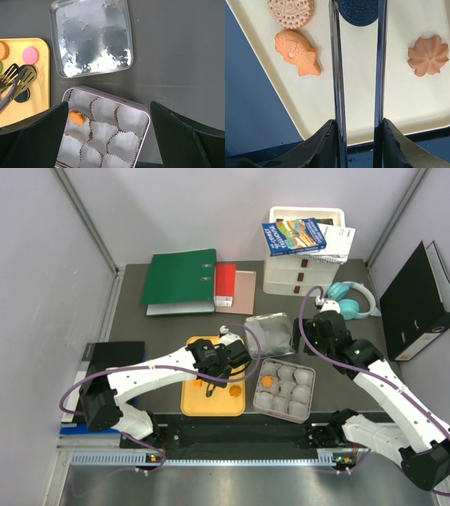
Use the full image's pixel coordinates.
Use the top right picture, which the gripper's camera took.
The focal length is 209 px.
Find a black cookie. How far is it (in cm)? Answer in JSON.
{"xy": [359, 0], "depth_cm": 20.3}
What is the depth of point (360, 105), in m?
0.269
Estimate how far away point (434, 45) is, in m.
0.215
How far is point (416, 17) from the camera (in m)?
0.212
